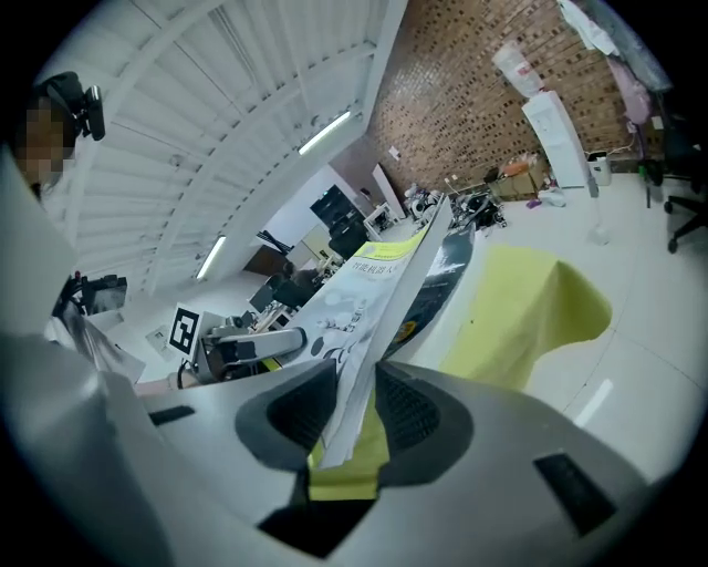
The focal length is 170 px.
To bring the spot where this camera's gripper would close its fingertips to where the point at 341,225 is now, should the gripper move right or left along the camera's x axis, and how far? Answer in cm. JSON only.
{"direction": "left", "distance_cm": 14.9}

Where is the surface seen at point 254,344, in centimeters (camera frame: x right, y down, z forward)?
(-11.8, 7.6, 17.6)

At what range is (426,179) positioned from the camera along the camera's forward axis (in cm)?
311.5

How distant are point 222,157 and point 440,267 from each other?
2.833 metres

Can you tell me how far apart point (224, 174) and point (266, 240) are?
4.041m

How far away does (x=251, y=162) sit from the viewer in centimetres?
226.1

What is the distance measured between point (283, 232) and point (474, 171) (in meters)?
7.195

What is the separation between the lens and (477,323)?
16.7 centimetres

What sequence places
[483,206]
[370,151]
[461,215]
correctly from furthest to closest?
[370,151], [461,215], [483,206]

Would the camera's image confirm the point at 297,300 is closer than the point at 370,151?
Yes

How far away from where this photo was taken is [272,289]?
2.023 m

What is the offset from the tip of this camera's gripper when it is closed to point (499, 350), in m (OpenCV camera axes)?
(0.152, 0.016, 0.024)

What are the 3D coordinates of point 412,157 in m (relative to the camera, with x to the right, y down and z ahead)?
(1.190, -2.561, 2.921)

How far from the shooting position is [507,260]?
0.192 metres

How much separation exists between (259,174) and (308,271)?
2.322m

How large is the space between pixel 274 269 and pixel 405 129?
232.81 inches

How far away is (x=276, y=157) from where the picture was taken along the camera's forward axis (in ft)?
8.747

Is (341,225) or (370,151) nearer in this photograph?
(341,225)

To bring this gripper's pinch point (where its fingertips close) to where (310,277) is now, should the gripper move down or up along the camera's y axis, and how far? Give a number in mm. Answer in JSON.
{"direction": "up", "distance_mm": 110}

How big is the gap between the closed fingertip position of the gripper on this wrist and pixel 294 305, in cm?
222.9

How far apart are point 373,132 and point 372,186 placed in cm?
256.9

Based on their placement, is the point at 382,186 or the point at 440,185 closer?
the point at 440,185

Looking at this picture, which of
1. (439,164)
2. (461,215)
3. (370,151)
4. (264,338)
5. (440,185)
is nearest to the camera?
(264,338)

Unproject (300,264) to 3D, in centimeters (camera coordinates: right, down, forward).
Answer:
(-208.7, -66.3, 625.7)

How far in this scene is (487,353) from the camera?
136mm

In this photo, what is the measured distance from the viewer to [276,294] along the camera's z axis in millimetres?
2051

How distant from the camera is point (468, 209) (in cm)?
170.6
